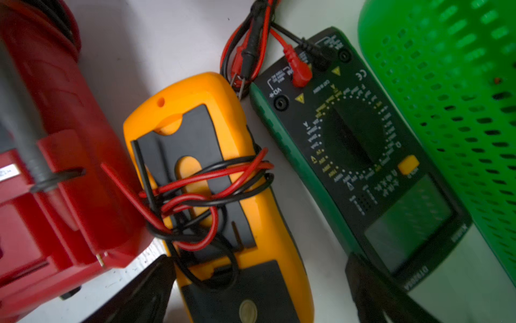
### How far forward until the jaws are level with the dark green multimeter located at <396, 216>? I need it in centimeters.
Roughly 2.8 centimeters.

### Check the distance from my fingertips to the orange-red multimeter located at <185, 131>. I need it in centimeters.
It's 7.4 centimeters.

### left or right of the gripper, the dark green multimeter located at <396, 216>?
Looks like right.

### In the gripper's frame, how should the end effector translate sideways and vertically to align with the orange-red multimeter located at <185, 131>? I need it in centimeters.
It's 3.7 centimeters to the left and 6.0 centimeters up in the gripper's frame.

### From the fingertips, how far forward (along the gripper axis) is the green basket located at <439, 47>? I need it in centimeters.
Estimated 4.9 centimeters.

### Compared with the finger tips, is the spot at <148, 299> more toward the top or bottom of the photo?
The spot at <148, 299> is nearer the bottom of the photo than the finger tips.

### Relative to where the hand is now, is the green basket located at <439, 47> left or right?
Right!

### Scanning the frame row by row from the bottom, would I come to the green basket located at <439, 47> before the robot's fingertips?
No.

